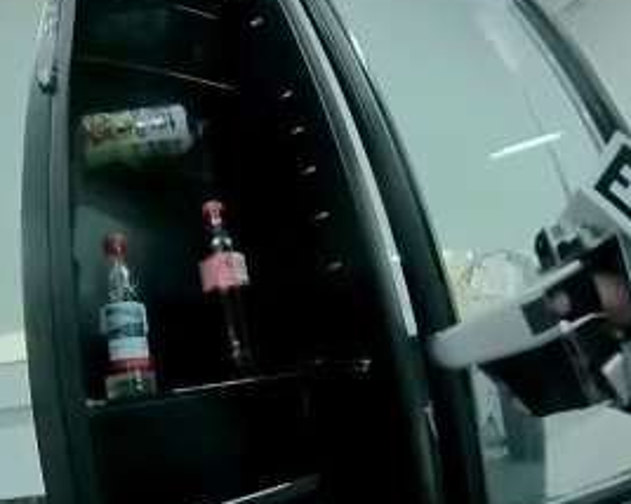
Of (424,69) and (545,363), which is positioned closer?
(545,363)

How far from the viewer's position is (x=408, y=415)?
36.9cm

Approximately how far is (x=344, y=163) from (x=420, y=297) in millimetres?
203

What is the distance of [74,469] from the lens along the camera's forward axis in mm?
153

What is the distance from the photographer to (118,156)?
57.6cm

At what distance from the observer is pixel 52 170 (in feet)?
0.74

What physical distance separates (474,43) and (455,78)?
0.64 metres

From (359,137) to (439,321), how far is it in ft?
0.80

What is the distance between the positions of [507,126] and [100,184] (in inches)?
92.39

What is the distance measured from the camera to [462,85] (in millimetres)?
2158

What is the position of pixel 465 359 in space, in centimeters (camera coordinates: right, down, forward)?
(9.3, 6.1, 20.8)

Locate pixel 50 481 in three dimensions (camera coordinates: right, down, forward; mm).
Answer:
(-157, 132, 145)

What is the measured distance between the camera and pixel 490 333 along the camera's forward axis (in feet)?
0.67

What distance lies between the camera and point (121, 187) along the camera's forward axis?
595 mm

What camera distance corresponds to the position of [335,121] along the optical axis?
1.634 feet

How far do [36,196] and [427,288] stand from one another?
357 millimetres

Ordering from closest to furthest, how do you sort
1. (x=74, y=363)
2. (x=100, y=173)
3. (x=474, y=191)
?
1. (x=74, y=363)
2. (x=100, y=173)
3. (x=474, y=191)

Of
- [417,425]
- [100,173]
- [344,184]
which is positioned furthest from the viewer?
[100,173]

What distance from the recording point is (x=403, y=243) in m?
0.39

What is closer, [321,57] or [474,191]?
[321,57]

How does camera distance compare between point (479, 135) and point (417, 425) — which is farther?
point (479, 135)

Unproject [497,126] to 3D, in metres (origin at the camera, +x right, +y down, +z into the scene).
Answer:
(1.097, -0.783, 2.142)

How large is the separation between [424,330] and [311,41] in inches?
18.45
